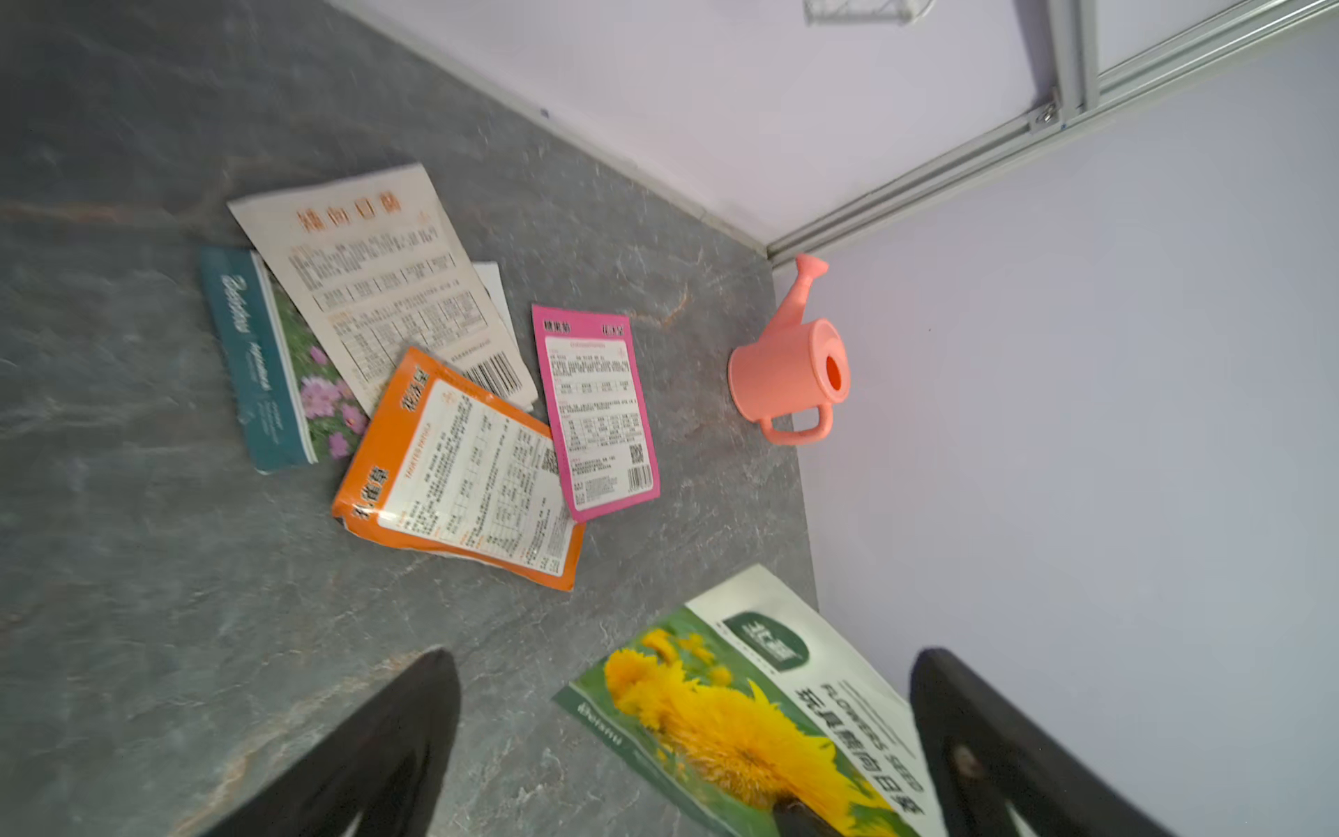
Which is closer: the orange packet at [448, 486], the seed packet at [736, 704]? the seed packet
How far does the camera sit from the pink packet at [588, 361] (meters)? 0.431 meters
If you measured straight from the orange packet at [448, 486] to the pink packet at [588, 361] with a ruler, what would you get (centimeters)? 16.5 centimeters
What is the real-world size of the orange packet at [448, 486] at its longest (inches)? 6.8 inches
